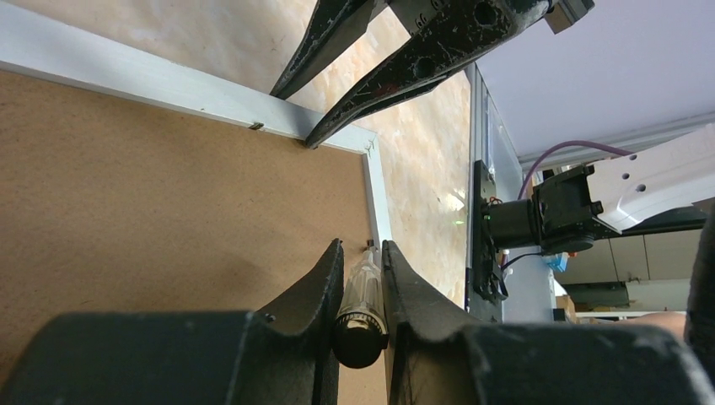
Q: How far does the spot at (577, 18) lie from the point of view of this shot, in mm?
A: 113mm
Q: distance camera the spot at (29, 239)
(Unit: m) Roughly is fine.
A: 0.10m
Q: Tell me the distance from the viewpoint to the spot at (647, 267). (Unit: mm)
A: 3946mm
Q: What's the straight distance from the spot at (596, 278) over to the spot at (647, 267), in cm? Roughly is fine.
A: 51cm
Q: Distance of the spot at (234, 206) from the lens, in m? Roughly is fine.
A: 0.15m
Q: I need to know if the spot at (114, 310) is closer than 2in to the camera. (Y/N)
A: N
